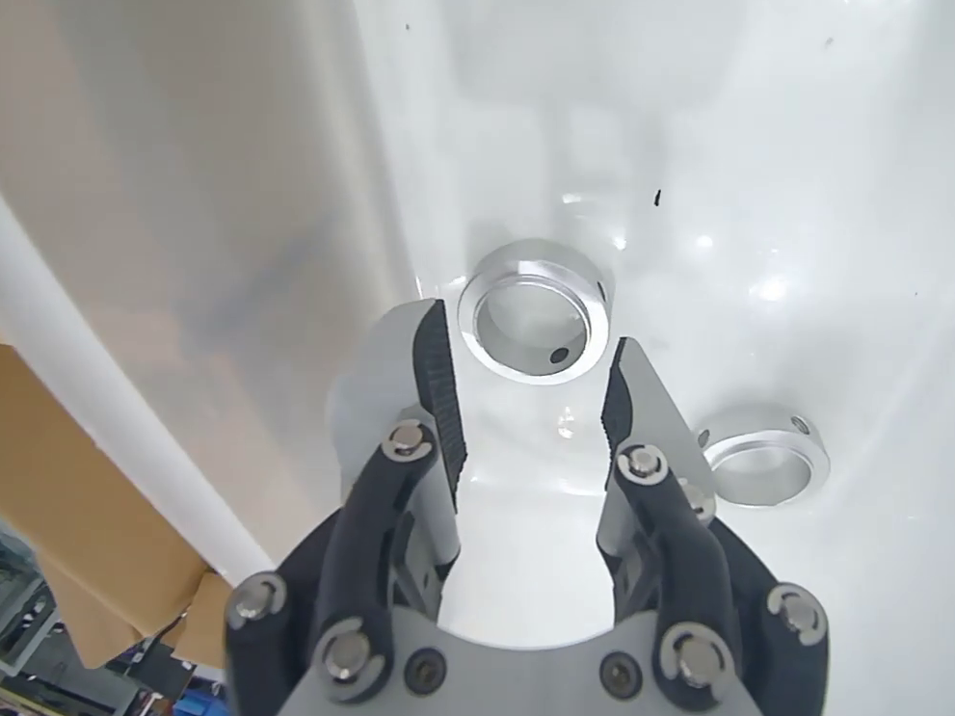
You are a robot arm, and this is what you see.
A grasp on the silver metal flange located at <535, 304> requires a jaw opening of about 4.8 cm.
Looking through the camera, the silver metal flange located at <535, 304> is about 15.8 cm away.
